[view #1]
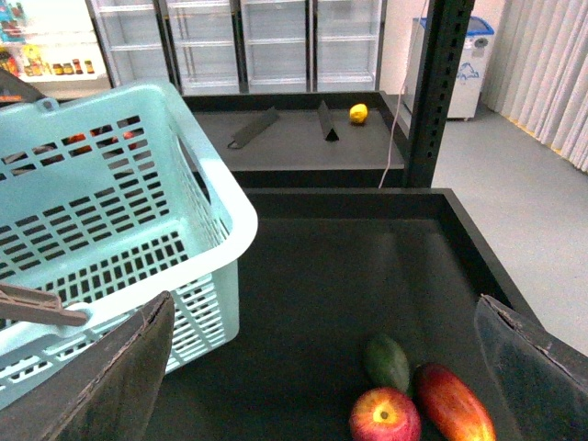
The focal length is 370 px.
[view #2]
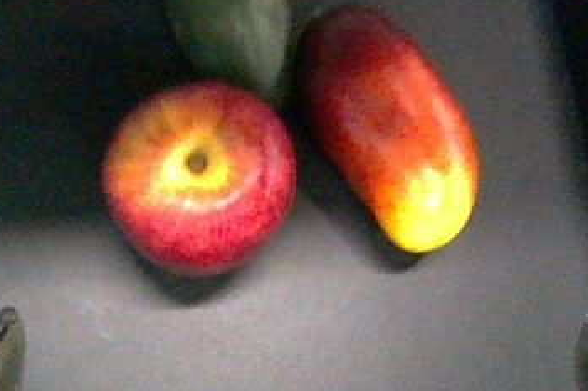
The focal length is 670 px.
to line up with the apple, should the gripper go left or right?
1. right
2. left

2

